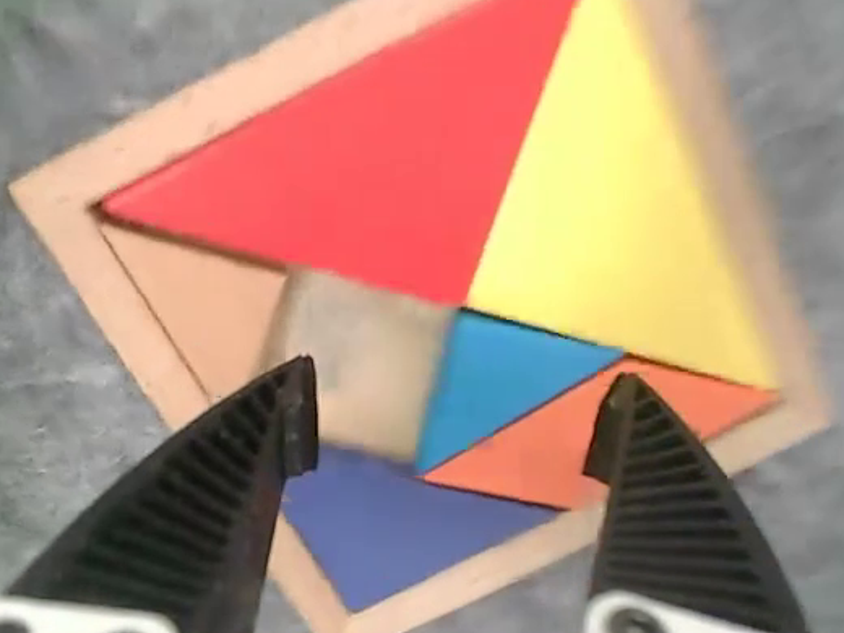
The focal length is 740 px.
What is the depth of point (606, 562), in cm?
8.5
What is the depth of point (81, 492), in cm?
15.7
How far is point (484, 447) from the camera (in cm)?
15.3
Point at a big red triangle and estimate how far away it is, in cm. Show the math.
Pixel: (369, 179)
Endpoints: (342, 71), (464, 300)
Span in the image = √((464 - 342)² + (300 - 71)²) = 259 px
Real span ≈ 5.0 cm
Distance from the camera = focal length · real span / span in the image = 740 · 5.0 / 259 = 14.3 cm
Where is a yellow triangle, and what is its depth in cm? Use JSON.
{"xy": [607, 252], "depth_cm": 14.5}
